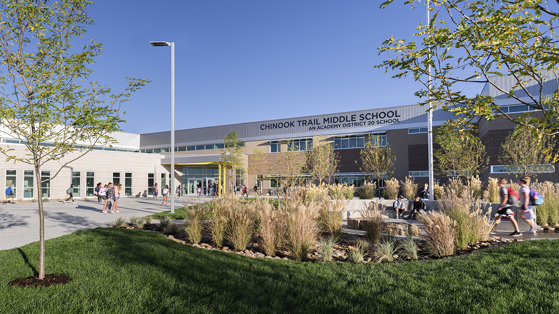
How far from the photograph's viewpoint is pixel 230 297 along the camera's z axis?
12.4ft

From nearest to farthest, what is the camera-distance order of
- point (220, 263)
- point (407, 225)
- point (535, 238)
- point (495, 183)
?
point (220, 263)
point (535, 238)
point (407, 225)
point (495, 183)

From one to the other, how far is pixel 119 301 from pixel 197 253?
2484 millimetres

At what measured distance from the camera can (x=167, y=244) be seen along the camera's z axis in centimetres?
698

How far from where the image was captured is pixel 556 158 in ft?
13.7

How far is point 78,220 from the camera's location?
1212cm

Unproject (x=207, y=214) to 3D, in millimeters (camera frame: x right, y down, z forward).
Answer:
(-1772, 1420, 8117)

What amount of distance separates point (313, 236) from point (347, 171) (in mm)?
27752

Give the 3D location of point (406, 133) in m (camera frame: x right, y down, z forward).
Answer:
(12.24, -2.24, 31.45)

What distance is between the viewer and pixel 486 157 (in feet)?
86.6

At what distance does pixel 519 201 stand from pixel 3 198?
3030 cm

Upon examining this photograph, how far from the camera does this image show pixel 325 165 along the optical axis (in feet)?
101

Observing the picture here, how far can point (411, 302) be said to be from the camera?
3.66 metres

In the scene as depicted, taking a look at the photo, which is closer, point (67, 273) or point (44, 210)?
point (67, 273)

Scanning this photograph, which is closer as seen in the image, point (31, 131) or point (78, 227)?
point (31, 131)

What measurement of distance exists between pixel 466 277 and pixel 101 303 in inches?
180

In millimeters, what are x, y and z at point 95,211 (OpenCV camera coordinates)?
(-8917, 2667, 15891)

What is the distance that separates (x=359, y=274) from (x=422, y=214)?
2.67m

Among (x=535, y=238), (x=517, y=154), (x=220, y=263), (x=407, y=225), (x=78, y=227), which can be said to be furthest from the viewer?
(x=517, y=154)

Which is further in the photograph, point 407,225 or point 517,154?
point 517,154

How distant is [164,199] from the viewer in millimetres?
23078

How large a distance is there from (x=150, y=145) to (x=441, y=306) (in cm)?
4883

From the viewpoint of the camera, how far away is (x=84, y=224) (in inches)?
431
